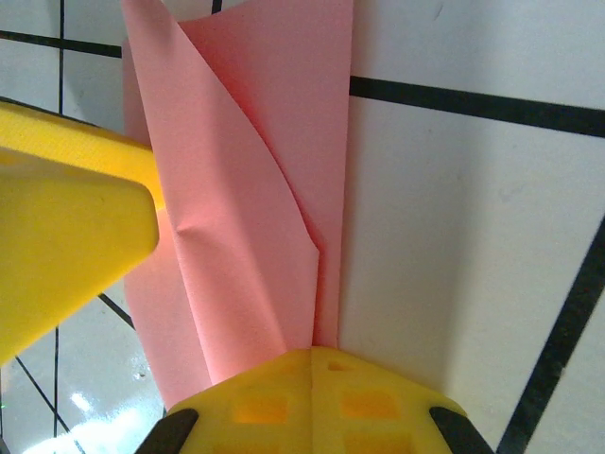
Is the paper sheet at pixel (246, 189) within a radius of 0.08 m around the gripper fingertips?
Yes

